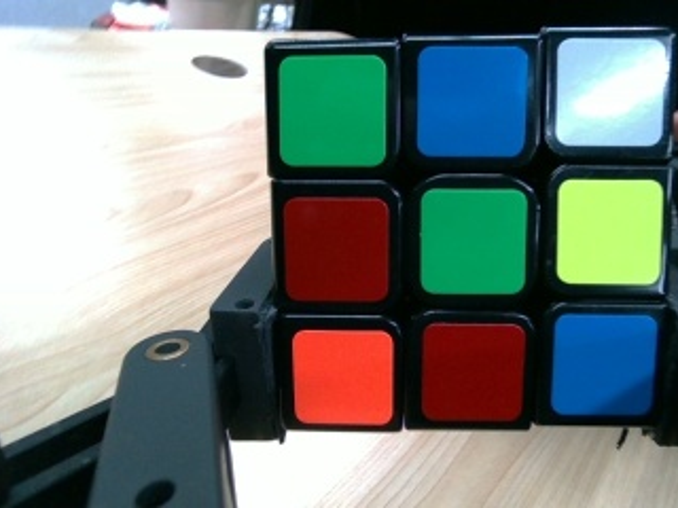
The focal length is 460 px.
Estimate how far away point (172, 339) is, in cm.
7.3
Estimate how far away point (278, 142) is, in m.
0.072
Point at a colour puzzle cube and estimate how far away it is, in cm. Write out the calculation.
Location: (471, 174)
Opposite edges: (274, 228), (668, 228)
Size in pixels = 668 − 274 = 394 px
True size ≈ 6.1 cm
Depth = focal length × true size / size in pixels = 460 × 6.1 / 394 = 7.1 cm
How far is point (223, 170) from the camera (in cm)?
30.7
